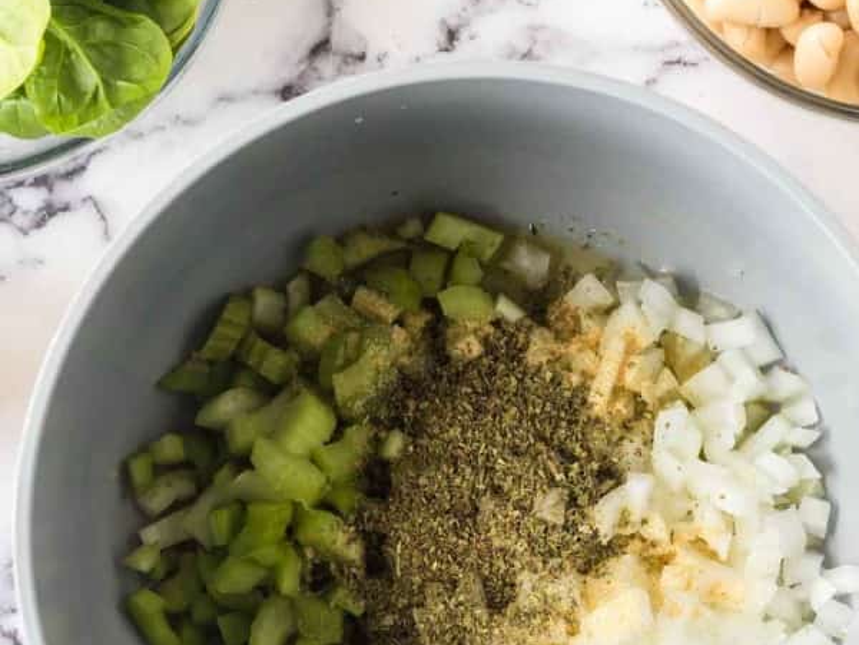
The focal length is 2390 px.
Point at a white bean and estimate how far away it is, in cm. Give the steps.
Location: (750, 5)
Edges: (707, 2), (798, 9)
Span in pixels = sqrt((798 - 707)^2 + (9 - 2)^2) = 91 px
Physical span ≈ 1.8 cm
Depth = focal length * physical span / span in pixels = 2390 * 1.8 / 91 = 47.3 cm
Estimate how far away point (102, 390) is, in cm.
44.3
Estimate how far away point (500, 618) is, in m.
0.45
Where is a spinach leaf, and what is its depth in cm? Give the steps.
Location: (98, 66)
Edges: (37, 112), (156, 25)
Span in pixels = sqrt((156 - 37)^2 + (112 - 25)^2) = 147 px
Physical span ≈ 2.7 cm
Depth = focal length * physical span / span in pixels = 2390 * 2.7 / 147 = 43.9 cm
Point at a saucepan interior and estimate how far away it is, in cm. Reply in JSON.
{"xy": [567, 191], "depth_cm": 47.2}
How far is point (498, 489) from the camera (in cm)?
45.5
